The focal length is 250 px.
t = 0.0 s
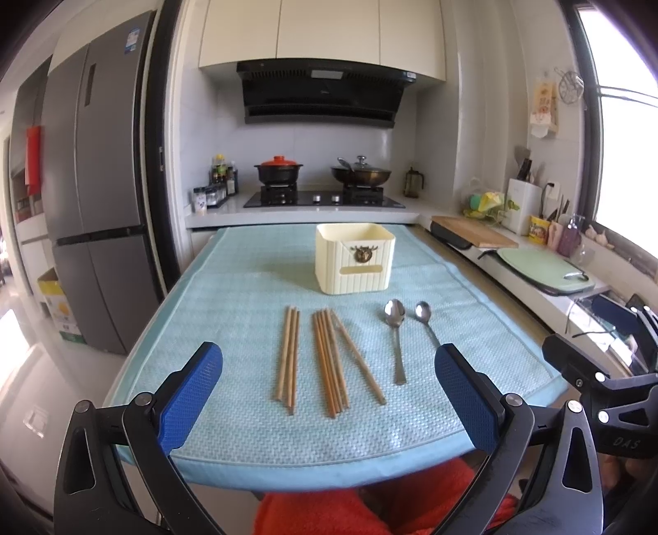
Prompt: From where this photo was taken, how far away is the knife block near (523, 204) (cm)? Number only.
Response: 86.2

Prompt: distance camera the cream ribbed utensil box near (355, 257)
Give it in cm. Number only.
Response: 53.0

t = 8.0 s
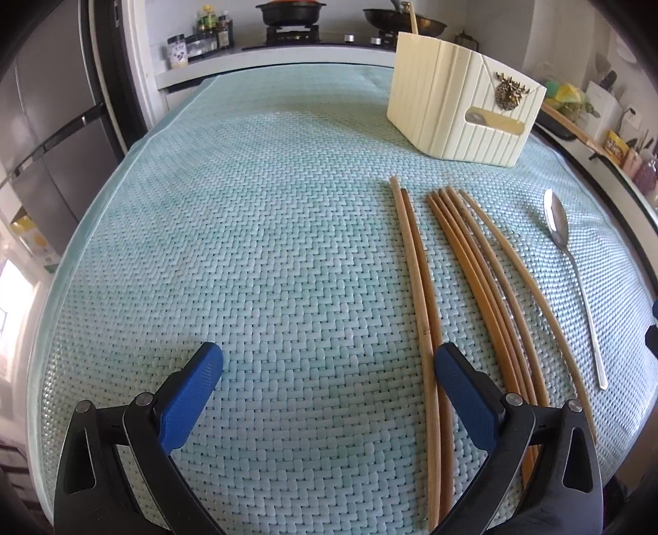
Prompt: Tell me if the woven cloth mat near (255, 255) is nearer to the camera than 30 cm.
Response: Yes.

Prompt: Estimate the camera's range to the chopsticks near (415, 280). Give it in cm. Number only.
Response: 14.2

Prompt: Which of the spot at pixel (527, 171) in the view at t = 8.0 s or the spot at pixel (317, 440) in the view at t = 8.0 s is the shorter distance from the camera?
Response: spot at pixel (317, 440) in the view at t = 8.0 s

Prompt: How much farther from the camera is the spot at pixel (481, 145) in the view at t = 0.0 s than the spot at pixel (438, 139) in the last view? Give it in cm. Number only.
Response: 82.2

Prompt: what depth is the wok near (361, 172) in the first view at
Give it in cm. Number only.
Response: 114.3

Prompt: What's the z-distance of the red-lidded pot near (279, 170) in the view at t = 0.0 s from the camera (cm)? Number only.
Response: 114.8

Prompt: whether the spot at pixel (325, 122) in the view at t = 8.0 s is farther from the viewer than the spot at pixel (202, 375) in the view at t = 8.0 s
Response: Yes.

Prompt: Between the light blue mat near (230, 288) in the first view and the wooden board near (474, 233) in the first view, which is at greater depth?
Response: wooden board

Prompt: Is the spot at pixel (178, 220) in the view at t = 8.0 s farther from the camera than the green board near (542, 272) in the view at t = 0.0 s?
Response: No.

